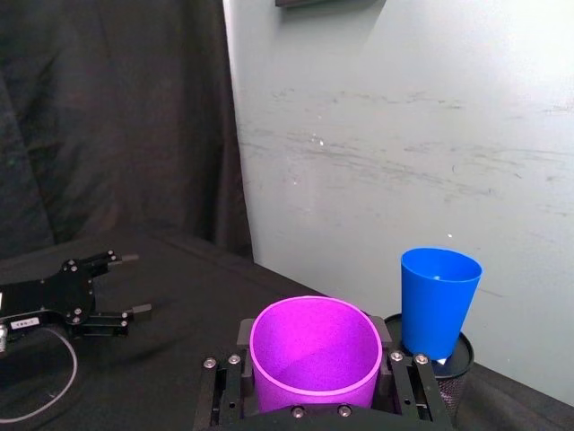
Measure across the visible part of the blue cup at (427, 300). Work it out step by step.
Physical span ≈ 5.4 cm
Opposite edges: (401, 291), (466, 315)
Apparent span = √((466 − 401)² + (315 − 291)²) = 69 px
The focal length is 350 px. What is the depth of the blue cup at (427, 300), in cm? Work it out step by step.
Distance = focal length × physical span ÷ apparent span = 350 × 5.4 ÷ 69 = 27.4 cm
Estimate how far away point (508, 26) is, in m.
0.531
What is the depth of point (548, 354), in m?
0.617
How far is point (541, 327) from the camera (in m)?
0.612
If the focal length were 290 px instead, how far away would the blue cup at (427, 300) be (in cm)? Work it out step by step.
Distance = focal length × physical span ÷ apparent span = 290 × 5.4 ÷ 69 = 22.7 cm
